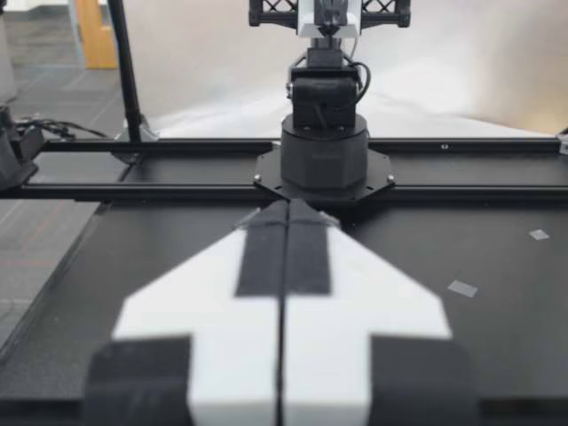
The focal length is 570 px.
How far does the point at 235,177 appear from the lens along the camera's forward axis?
35.73 inches

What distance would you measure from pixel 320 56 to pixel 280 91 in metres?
0.338

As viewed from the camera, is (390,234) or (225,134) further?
(225,134)

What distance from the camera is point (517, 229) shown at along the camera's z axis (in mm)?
736

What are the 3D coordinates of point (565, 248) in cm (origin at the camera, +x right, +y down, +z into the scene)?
(35.1, 3.4, 69.6)

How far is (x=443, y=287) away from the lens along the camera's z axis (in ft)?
2.059

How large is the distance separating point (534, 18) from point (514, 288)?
1.755ft

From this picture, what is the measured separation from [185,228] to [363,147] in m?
0.266

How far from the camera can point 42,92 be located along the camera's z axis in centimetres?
398.2

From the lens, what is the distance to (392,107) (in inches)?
41.47

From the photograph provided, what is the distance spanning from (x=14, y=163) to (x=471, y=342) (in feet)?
2.350

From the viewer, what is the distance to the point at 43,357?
1.805 feet

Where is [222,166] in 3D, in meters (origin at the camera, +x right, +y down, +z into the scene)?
(-0.099, -0.092, 0.946)

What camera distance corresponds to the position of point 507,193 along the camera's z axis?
0.795 meters

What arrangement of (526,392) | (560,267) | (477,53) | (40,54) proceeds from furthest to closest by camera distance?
(40,54) → (477,53) → (560,267) → (526,392)

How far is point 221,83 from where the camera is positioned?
3.388ft

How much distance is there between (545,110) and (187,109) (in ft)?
2.113

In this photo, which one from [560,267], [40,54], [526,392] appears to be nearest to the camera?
[526,392]

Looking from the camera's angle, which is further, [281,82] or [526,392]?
[281,82]

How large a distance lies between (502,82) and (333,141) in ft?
1.428

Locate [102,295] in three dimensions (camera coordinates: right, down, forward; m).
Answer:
(-0.202, 0.084, 0.638)

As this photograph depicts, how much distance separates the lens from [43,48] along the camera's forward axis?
4.849 m

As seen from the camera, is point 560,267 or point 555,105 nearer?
point 560,267
